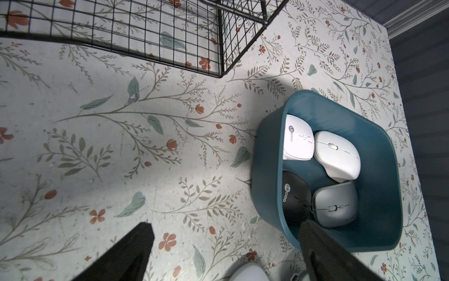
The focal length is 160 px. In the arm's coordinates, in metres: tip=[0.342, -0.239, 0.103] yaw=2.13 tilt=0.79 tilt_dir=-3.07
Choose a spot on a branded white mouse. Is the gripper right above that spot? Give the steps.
Branded white mouse: at (298, 138)
Where the gripper would land: (189, 205)
Error right in the picture ≈ 0.135 m
Error up in the picture ≈ 0.075 m
Picture right, in the arm's axes = (cos(yaw), sin(yaw)) = (cos(2.13), sin(2.13)) = (-0.531, 0.848)
Picture up, in the arm's axes = (-sin(yaw), cos(yaw)) = (-0.848, -0.531)
Move = error right × picture right + error up × picture up = 0.135 × (-0.531, 0.848) + 0.075 × (-0.848, -0.531) = (-0.135, 0.075) m
Goal = tip + move = (0.342, -0.239) + (-0.135, 0.075) = (0.207, -0.164) m
Distance to move = √((-0.135)² + 0.075²) = 0.154 m
Lined up (within 0.02 m)? 0.154 ≥ 0.02, so no
